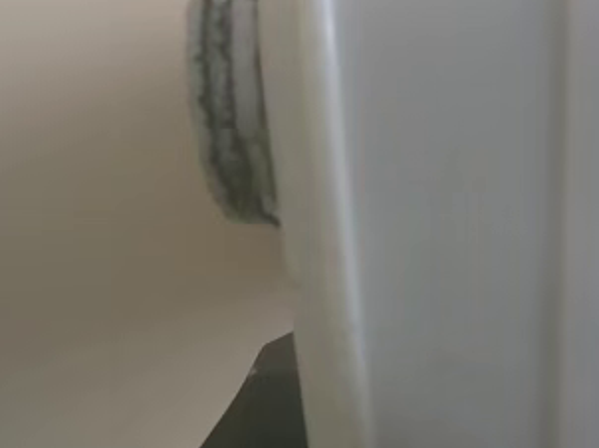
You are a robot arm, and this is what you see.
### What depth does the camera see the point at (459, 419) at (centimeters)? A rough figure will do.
As far as I can tell, the point at (459, 419) is 5 centimetres from the camera.

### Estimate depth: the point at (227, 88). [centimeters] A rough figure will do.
The point at (227, 88) has a depth from the camera of 6 centimetres.

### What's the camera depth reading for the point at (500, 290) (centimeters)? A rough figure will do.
The camera depth at the point at (500, 290) is 5 centimetres.

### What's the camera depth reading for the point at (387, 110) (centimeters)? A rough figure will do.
The point at (387, 110) is at a depth of 6 centimetres.

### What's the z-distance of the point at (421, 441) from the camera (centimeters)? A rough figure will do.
From where the picture was taken, the point at (421, 441) is about 5 centimetres away.

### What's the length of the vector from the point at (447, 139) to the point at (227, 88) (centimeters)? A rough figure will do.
Taking depth into account, the point at (447, 139) and the point at (227, 88) are 2 centimetres apart.

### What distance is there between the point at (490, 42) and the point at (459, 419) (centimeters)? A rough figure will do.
Taking depth into account, the point at (490, 42) and the point at (459, 419) are 3 centimetres apart.

